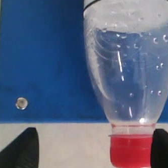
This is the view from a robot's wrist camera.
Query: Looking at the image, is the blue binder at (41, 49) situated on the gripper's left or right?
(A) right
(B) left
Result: B
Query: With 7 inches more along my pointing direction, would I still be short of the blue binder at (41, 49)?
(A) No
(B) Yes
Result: A
